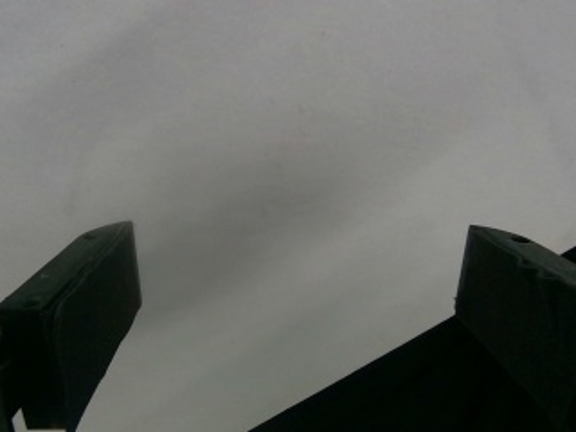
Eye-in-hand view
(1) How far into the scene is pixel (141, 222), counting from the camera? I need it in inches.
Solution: about 5.2 in
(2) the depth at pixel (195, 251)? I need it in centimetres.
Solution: about 13.8 cm
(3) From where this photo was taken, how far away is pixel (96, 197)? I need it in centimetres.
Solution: about 12.7 cm
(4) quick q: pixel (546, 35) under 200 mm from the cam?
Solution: yes
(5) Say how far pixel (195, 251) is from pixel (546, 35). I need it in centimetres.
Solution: about 14.0 cm
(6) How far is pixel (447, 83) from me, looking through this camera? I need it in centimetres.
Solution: about 13.6 cm
